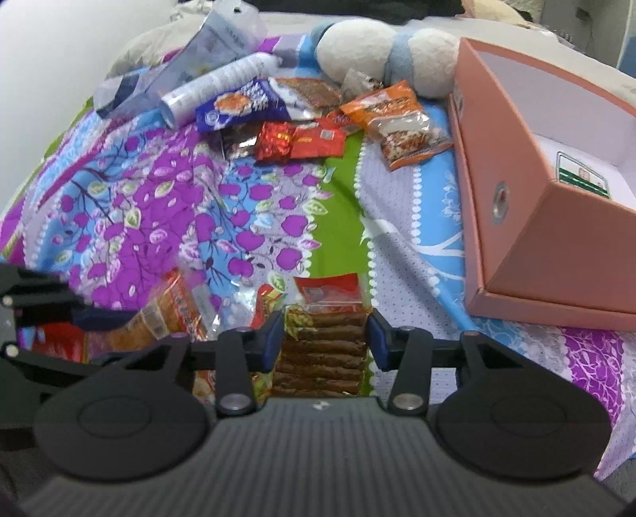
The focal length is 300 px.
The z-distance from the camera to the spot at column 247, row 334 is 4 in.
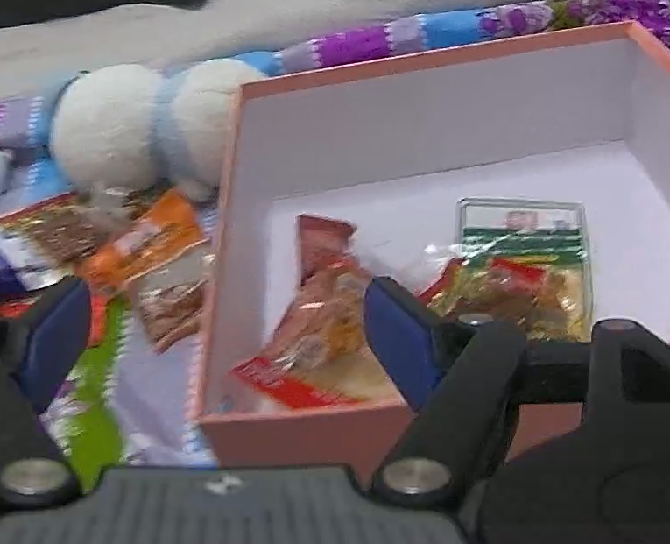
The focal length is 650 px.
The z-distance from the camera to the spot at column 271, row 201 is 22 in.
